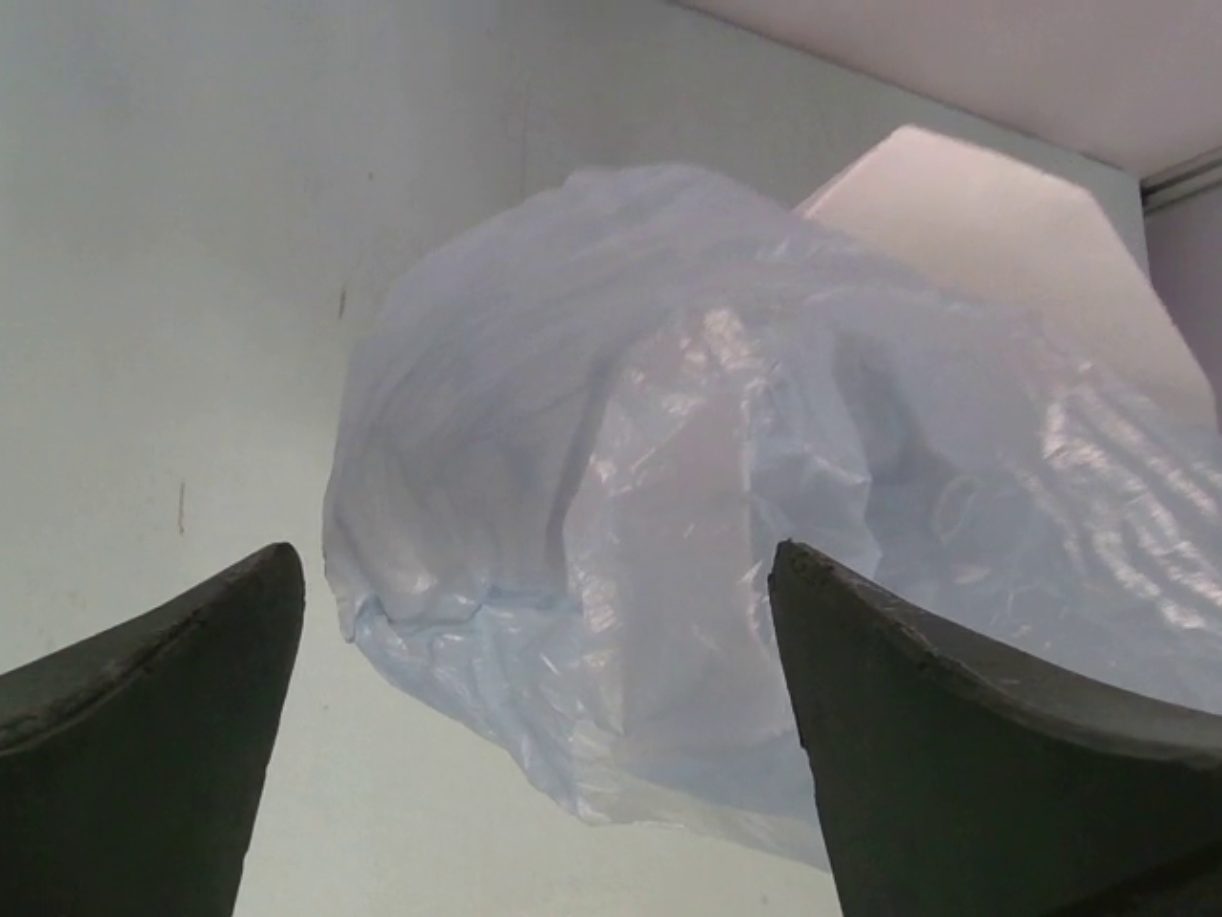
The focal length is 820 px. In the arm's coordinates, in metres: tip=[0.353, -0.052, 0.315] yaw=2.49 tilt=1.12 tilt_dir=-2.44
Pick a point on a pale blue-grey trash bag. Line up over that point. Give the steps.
Pale blue-grey trash bag: pixel (667, 386)
Where the gripper would land: (468, 571)
Error right in the picture ≈ 0.037 m
Error up in the picture ≈ 0.040 m
Picture right, in the arm's axes = (cos(yaw), sin(yaw)) = (cos(2.49), sin(2.49)) = (-0.795, 0.606)
Picture up, in the arm's axes = (-sin(yaw), cos(yaw)) = (-0.606, -0.795)
Move = error right * picture right + error up * picture up = 0.037 * (-0.795, 0.606) + 0.040 * (-0.606, -0.795) = (-0.054, -0.009) m
Target = tip + move = (0.353, -0.052) + (-0.054, -0.009) = (0.299, -0.061) m
Distance to move = sqrt((-0.054)^2 + (-0.009)^2) = 0.055 m
Already lined up (within 0.02 m)? 0.055 >= 0.02, so no
